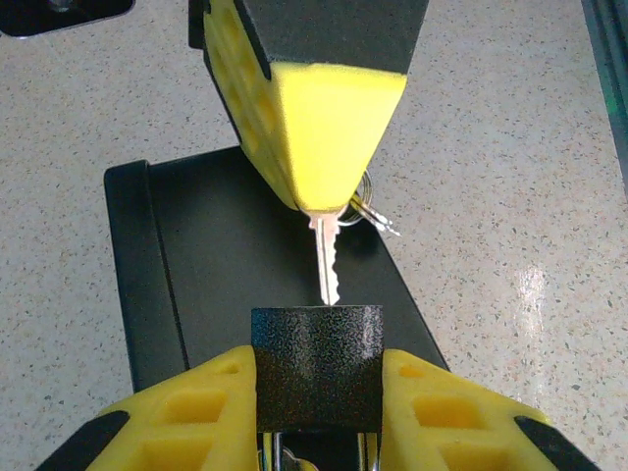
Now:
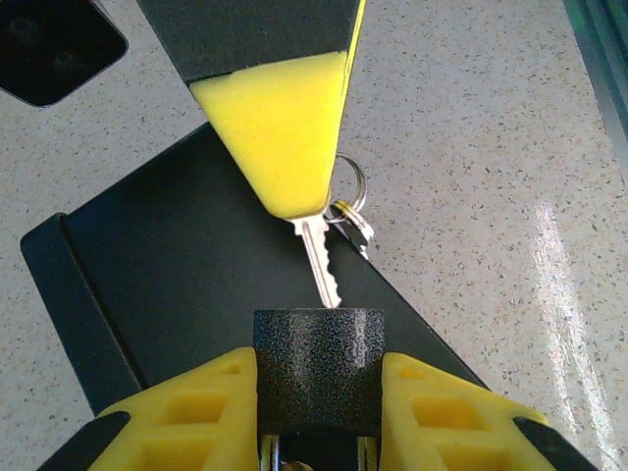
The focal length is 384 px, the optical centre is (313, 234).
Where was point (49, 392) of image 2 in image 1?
[49, 372]
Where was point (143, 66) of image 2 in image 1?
[196, 68]
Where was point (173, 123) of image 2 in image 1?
[217, 128]
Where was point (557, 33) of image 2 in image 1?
[593, 115]
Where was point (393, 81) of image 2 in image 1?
[435, 130]
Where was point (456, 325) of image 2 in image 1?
[468, 375]
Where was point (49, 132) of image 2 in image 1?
[92, 114]
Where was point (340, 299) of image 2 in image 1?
moved
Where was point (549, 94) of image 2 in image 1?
[579, 169]
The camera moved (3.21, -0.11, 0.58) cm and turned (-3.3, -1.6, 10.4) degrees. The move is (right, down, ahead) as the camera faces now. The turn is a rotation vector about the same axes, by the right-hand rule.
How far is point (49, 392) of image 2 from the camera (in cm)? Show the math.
Match in image 1: (49, 372)
Lens distortion: small
Corrected for the turn = (49, 372) rotated by (3.3, 1.6, -10.4) degrees = (96, 388)
Parallax in x = 96 - 49 = 47 px
Pixels from centre = 96 - 313 = -217 px
Depth = (focal length * move right - pixels from centre * move ahead) / parallax = (384 * 3.21 - (-217) * 0.58) / 47 = (1232.64 - (-125.86)) / 47 = 1358.5 / 47 = 28.9 cm
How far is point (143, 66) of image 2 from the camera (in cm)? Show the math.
Match in image 1: (196, 68)
Lens distortion: small
Corrected for the turn = (196, 68) rotated by (3.3, 1.6, -10.4) degrees = (174, 66)
Parallax in x = 174 - 143 = 31 px
Pixels from centre = 174 - 313 = -139 px
Depth = (focal length * move right - pixels from centre * move ahead) / parallax = (384 * 3.21 - (-139) * 0.58) / 31 = (1232.64 - (-80.62)) / 31 = 1313.26 / 31 = 42.4 cm
